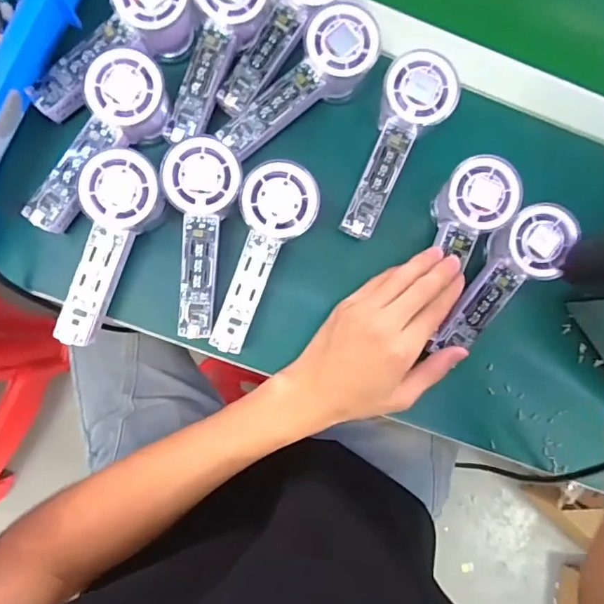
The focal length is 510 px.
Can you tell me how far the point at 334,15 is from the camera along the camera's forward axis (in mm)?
394

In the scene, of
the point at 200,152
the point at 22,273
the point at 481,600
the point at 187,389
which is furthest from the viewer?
the point at 481,600

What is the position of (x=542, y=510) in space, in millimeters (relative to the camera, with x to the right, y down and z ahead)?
(559, 484, 1189)

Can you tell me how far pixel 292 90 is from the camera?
0.406 m

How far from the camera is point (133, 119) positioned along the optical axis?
0.378m

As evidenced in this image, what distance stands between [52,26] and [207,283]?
0.230 m

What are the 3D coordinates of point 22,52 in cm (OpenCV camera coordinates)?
(-20.1, -17.9, 37.0)

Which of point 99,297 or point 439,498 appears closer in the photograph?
point 99,297

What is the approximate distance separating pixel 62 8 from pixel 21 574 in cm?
40.9

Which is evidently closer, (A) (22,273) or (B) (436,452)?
(A) (22,273)

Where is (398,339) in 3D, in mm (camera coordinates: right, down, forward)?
(70, 27, 369)

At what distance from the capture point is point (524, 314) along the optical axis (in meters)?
0.458

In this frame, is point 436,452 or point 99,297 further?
point 436,452

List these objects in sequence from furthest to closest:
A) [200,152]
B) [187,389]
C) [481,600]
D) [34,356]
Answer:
[481,600] > [34,356] > [187,389] > [200,152]

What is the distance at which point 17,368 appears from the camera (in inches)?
39.53

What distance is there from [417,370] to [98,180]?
0.901 ft

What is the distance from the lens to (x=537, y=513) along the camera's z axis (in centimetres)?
119.3

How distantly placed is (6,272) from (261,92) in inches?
9.83

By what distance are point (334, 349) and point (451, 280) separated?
4.14 inches

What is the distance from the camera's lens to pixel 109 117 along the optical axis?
0.381 m

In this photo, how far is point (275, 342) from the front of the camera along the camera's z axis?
470 millimetres

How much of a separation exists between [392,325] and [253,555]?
177 millimetres

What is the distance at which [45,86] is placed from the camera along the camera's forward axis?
1.302ft
